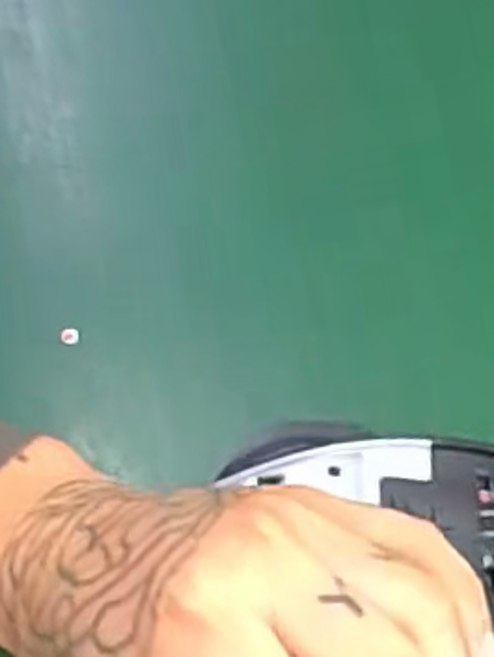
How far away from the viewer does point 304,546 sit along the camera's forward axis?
253 millimetres

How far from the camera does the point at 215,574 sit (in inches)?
9.44

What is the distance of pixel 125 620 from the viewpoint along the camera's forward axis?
24.4cm

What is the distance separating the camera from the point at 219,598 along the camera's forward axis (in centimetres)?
23.6

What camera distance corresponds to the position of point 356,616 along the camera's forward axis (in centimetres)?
24.0

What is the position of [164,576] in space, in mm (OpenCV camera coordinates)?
(-18, 55, 242)

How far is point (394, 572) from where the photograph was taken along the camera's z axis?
10.07 inches

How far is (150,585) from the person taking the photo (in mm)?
243

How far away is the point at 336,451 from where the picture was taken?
0.353 meters

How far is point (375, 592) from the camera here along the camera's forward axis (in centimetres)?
24.9

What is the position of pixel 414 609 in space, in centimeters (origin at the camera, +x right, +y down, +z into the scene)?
(3.9, 6.5, 24.9)
